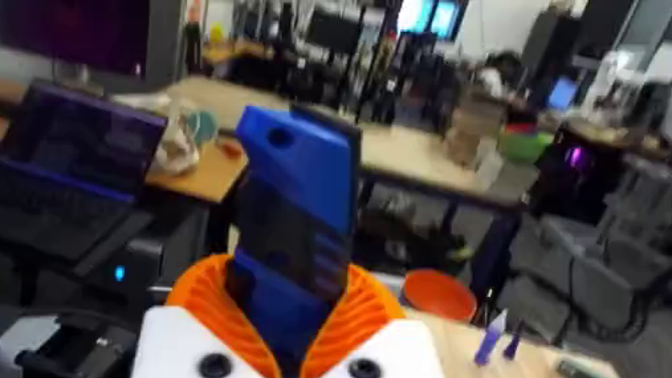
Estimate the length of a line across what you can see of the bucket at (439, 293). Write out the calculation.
True size ≈ 15.1 cm
Edges: (403, 282), (476, 306)
Size in pixels = √((476 - 403)² + (306 - 282)²) = 77 px
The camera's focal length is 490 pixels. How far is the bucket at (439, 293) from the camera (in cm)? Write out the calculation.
Distance = focal length · true size / size in pixels = 490 · 15.1 / 77 = 96.1 cm
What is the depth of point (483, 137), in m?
2.306
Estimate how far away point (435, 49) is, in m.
4.265
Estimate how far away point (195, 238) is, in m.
1.582
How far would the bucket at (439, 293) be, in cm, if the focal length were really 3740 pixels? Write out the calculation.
Distance = focal length · true size / size in pixels = 3740 · 15.1 / 77 = 733.4 cm
